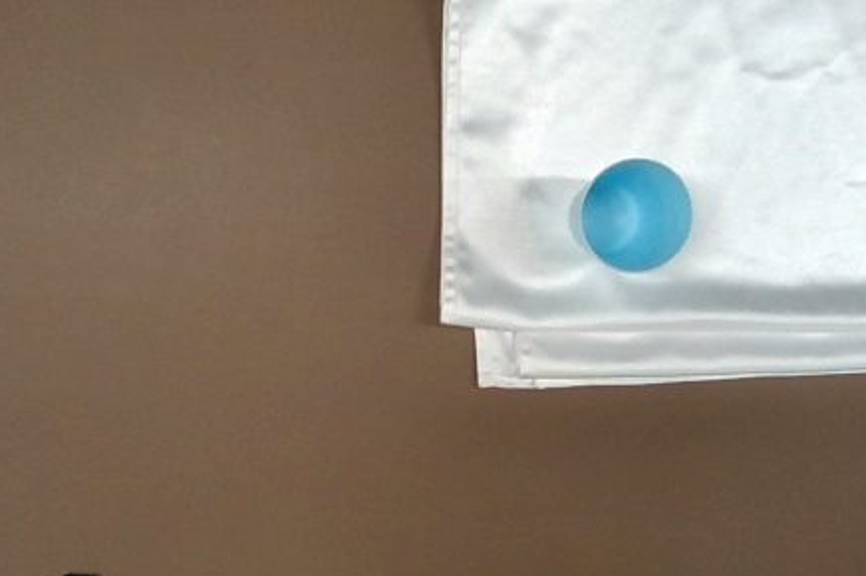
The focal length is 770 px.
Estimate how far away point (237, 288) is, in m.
0.607
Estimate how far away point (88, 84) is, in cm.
59.2
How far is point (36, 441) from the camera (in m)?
0.623
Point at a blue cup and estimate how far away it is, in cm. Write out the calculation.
Location: (636, 213)
Opposite edges: (580, 215), (692, 215)
Size in pixels = 692 - 580 = 112 px
Real size: about 7.2 cm
Depth = focal length * real size / size in pixels = 770 * 7.2 / 112 = 49.5 cm
